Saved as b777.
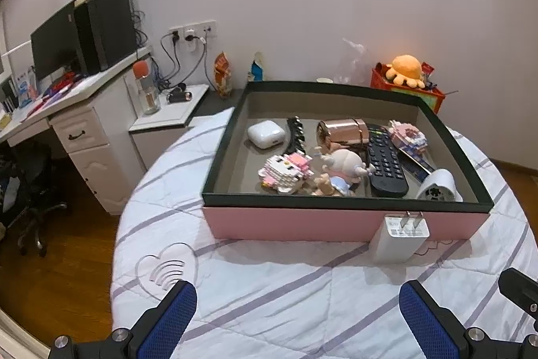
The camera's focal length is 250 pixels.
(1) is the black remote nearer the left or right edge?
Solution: right
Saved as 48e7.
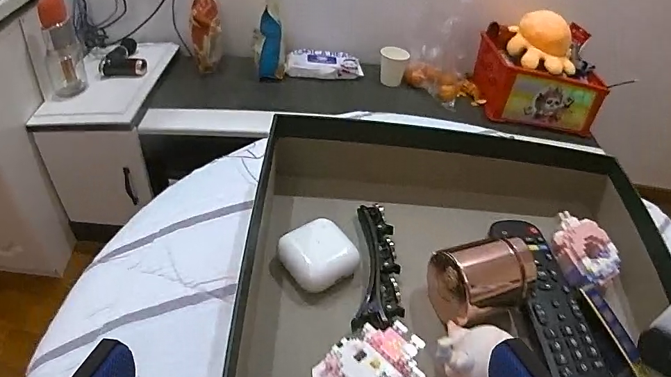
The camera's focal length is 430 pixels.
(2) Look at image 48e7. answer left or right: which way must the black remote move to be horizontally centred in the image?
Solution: left
